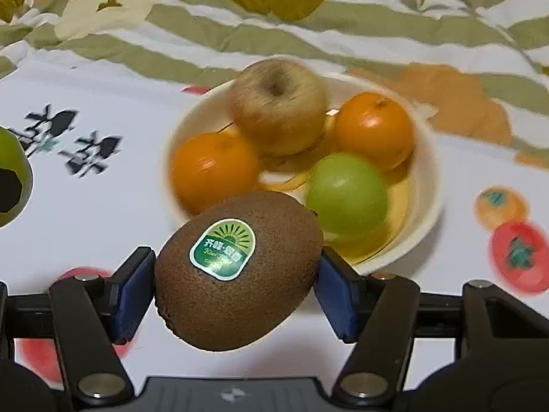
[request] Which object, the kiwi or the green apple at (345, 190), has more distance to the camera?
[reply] The green apple.
